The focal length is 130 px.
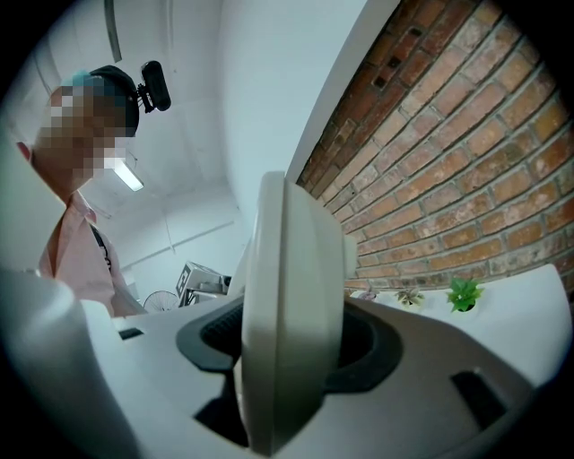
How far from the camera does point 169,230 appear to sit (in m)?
2.072

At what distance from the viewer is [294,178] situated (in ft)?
2.203

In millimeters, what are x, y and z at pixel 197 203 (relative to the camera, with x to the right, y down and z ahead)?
(-1742, -468, 2371)

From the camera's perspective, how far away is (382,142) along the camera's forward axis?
310 mm

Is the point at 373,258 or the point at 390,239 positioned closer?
the point at 390,239

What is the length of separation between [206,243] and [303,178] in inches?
85.83

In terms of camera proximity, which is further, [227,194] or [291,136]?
[227,194]

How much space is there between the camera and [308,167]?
64.0 cm

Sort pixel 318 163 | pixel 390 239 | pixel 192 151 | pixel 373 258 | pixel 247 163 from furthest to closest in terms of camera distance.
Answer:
pixel 192 151 > pixel 247 163 > pixel 318 163 > pixel 373 258 > pixel 390 239

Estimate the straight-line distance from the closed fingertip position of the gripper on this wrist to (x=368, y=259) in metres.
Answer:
0.554

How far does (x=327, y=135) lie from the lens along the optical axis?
46.5 centimetres

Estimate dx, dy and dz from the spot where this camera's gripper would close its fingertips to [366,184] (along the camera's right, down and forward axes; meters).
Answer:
(0.283, -0.204, 0.311)

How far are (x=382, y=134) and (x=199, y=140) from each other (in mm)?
2290

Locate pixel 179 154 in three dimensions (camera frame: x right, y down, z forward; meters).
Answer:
(-1.649, -1.133, 1.628)

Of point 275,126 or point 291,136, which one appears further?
point 275,126

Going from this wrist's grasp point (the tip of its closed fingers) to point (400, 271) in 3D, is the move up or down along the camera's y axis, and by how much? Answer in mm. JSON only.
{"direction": "down", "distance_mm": 105}

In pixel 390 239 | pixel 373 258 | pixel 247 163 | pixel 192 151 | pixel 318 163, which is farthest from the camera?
pixel 192 151

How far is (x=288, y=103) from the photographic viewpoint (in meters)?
0.379

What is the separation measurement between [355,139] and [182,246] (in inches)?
108.52

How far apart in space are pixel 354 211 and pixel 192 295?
0.561 m

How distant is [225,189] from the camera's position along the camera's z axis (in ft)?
8.525

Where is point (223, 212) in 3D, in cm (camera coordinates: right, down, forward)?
(-119.4, -28.3, 244.2)

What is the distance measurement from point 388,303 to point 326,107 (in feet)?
2.291

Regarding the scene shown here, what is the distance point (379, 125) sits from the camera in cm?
29.2

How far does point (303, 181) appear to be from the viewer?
72.8 centimetres

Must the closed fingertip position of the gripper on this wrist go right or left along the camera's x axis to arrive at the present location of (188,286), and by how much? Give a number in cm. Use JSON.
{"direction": "left", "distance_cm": 14.3}

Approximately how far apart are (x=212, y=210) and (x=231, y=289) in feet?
8.714
